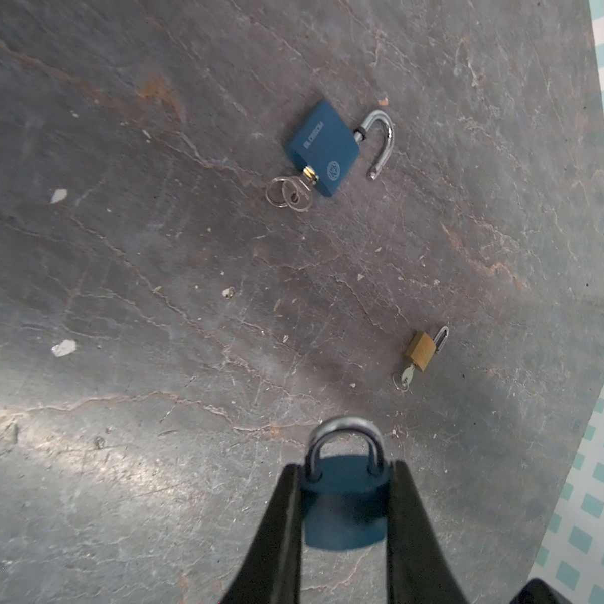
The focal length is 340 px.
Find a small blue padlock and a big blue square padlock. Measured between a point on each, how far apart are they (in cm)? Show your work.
Small blue padlock: pixel (345, 483), depth ≈ 8.5 cm
Big blue square padlock: pixel (321, 147), depth ≈ 19.0 cm
Difference in the image plane ≈ 12.2 cm
Depth difference = 19.0 − 8.5 = 10.5 cm
Straight-line distance = √(difference in the image plane² + depth difference²) = √(12.2² + 10.5²) = 16.1 cm
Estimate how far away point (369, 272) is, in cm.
24.6
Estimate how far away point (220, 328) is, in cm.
18.6
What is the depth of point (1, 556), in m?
0.143
